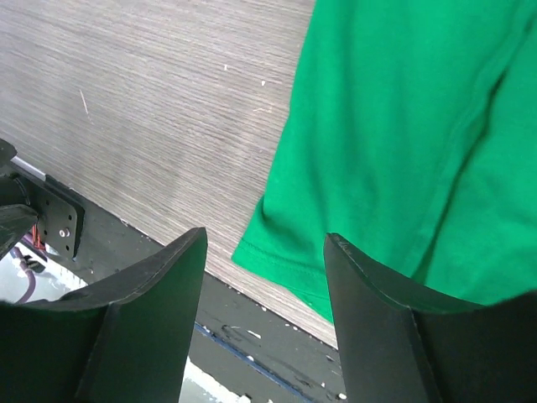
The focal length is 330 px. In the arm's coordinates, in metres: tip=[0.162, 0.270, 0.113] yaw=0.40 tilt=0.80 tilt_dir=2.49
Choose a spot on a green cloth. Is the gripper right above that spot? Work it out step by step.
Green cloth: at (407, 151)
Spot straight below the gripper: (323, 204)
Offset right in the image ≈ 0.051 m
Offset up in the image ≈ 0.037 m
Image right, in the arm's axes = (cos(yaw), sin(yaw)) = (cos(0.40), sin(0.40)) = (0.921, 0.389)
Image up, in the arm's axes = (-sin(yaw), cos(yaw)) = (-0.389, 0.921)
Move = offset right × image right + offset up × image up = 0.051 × (0.921, 0.389) + 0.037 × (-0.389, 0.921) = (0.033, 0.054) m
New position = tip + move = (0.162, 0.270) + (0.033, 0.054) = (0.195, 0.324) m
Distance to move = √(0.033² + 0.054²) = 0.063 m
Lined up (within 0.02 m)? 0.063 ≥ 0.02, so no
